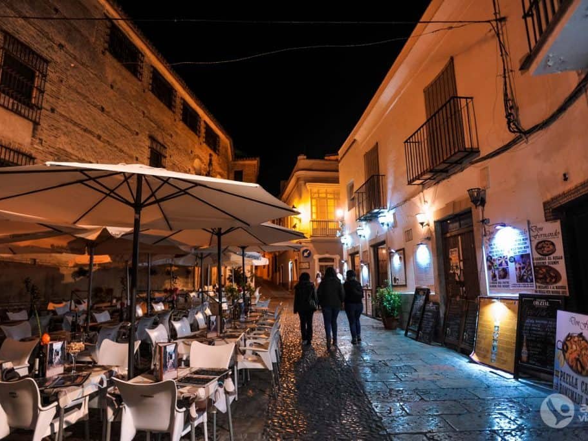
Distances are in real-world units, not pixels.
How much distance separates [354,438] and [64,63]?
13.8 metres

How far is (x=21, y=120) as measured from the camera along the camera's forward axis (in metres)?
9.80

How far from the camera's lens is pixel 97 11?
13040 mm

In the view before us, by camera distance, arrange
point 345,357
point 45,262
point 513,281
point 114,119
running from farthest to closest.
point 114,119, point 45,262, point 345,357, point 513,281

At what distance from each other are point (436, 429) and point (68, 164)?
4194mm

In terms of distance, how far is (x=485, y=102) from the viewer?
253 inches

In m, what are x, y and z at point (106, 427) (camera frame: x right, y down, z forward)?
(-1.54, 1.70, 2.82)

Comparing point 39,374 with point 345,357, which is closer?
point 39,374

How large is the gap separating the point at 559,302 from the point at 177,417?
5002 millimetres

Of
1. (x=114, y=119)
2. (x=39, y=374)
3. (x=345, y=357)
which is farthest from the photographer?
(x=114, y=119)

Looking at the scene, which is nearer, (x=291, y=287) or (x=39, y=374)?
(x=39, y=374)

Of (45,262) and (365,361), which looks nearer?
(365,361)

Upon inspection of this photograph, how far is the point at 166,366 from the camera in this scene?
9.98 feet

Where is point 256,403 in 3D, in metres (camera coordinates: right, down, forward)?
(-0.48, 2.37, 4.43)

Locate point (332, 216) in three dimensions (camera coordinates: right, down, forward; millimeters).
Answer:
(2680, -249, 23838)

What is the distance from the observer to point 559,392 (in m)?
4.19

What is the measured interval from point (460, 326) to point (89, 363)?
6517 millimetres

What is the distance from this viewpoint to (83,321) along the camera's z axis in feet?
25.7

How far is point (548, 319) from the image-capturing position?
15.6ft

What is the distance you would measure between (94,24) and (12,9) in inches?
154

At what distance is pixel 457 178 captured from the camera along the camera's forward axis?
742 cm

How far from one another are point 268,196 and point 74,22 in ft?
42.6

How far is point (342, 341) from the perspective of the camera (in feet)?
27.7
